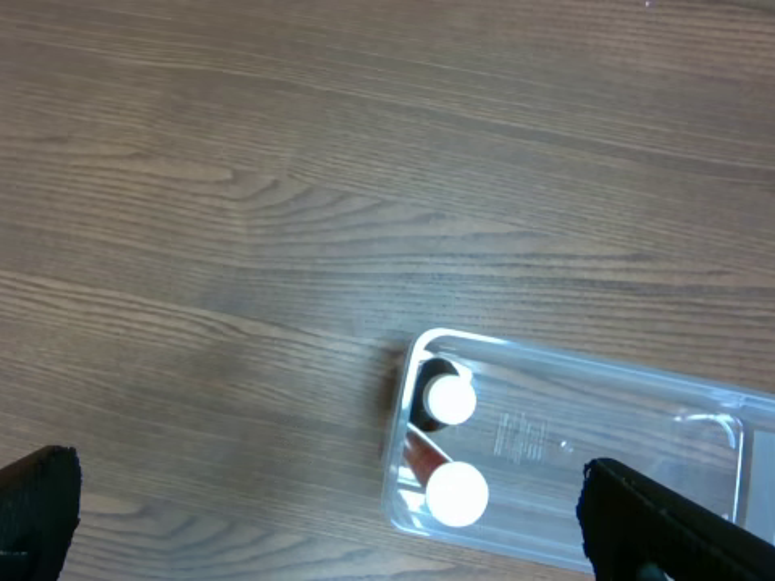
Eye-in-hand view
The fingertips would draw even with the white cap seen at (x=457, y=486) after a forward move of 0.14 m.
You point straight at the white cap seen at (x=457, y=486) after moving 0.07 m to the right and 0.15 m down.
